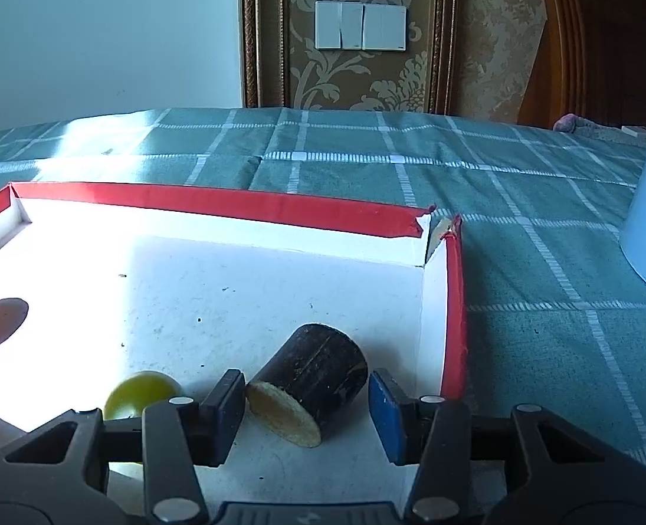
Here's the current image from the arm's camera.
Input: The spot at 398,467 farther than the spot at 381,412 by?
Output: roughly 4 cm
Input: ok so the spot at 229,26 and the spot at 195,226, which one is further away from the camera in this shot
Output: the spot at 229,26
Input: Can you tell me whether the spot at 503,200 or the spot at 276,342 is closer to the camera?
Output: the spot at 276,342
Input: need distance the spot at 398,467 to the spot at 229,26
Output: roughly 76 cm
